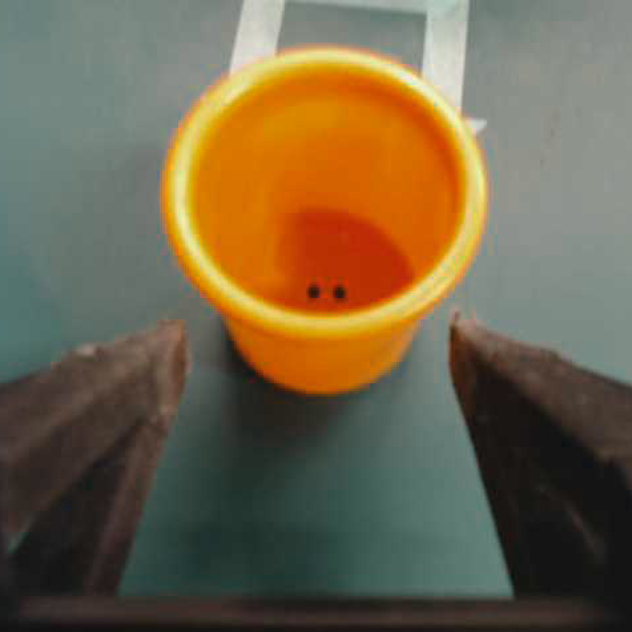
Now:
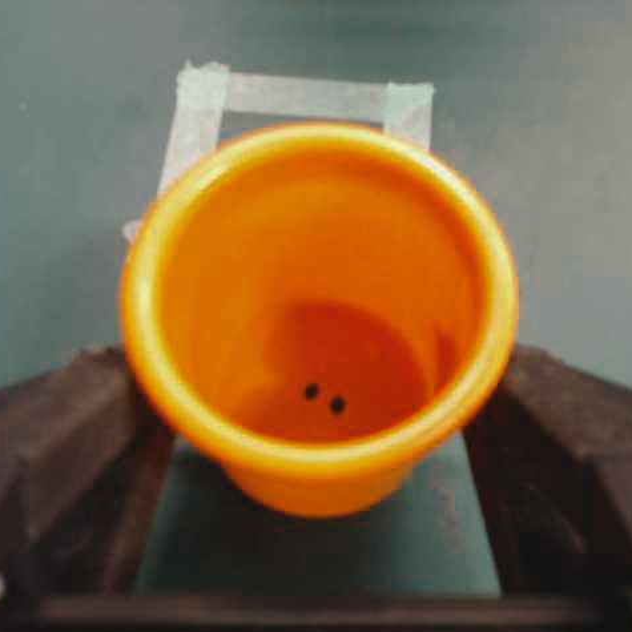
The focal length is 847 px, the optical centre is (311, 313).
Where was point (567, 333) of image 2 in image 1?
[530, 231]
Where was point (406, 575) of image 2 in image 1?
[390, 410]
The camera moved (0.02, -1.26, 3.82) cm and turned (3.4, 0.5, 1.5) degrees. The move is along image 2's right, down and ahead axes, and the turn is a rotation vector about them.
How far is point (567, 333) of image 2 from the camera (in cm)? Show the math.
In image 1: (530, 231)
Lens distortion: small
With the camera's turn undone = (530, 231) rotated by (-3.4, -0.5, -1.5) degrees = (520, 276)
Disparity in y = 276 − 333 = -57 px
Pixels from centre = 276 − 313 = -37 px
Depth = (focal length × move down − pixels from centre × move ahead) / disparity = (847 × (-1.26) − (-37) × 3.82) / (-57) = (-1067.22 − (-141.34)) / (-57) = -925.88 / (-57) = 16.2 cm
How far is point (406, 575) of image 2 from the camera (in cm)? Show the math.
In image 1: (390, 410)
Lens distortion: small
With the camera's turn undone = (390, 410) rotated by (-3.4, -0.5, -1.5) degrees = (386, 459)
Disparity in y = 459 − 575 = -116 px
Pixels from centre = 459 − 313 = 146 px
Depth = (focal length × move down − pixels from centre × move ahead) / disparity = (847 × (-1.26) − 146 × 3.82) / (-116) = (-1067.22 − 557.72) / (-116) = -1624.94 / (-116) = 14.0 cm
